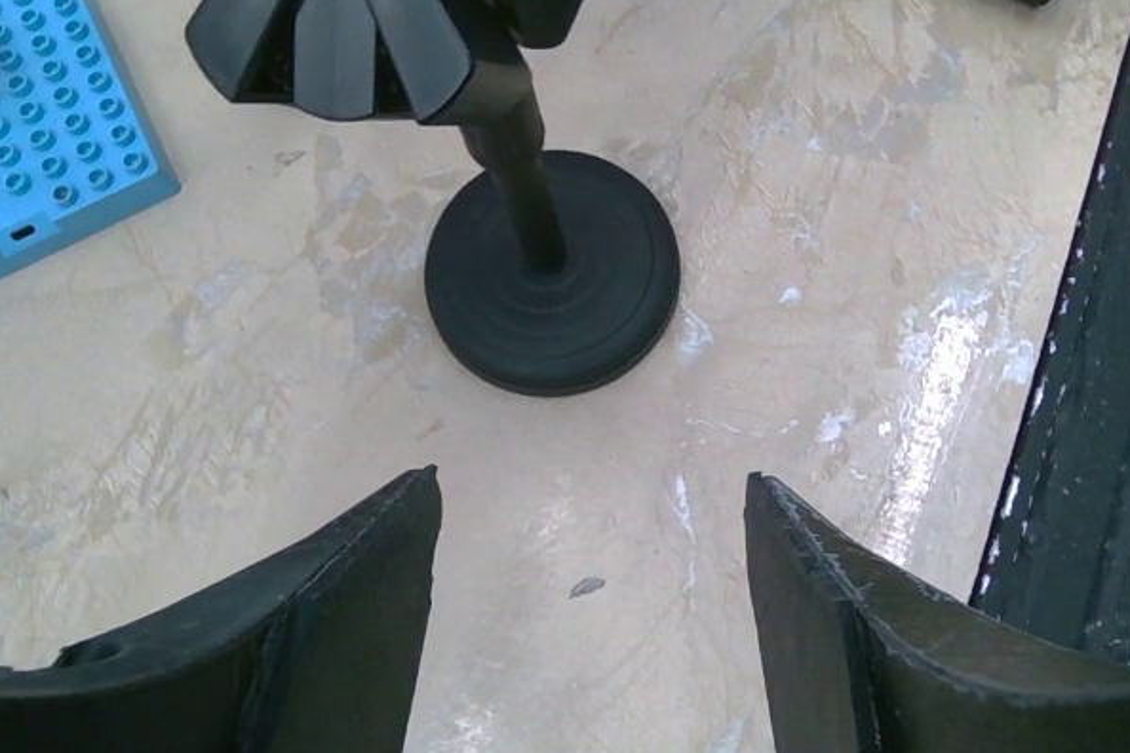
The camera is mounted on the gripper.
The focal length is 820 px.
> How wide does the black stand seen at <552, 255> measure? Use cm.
11.0
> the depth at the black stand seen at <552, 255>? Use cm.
33.6
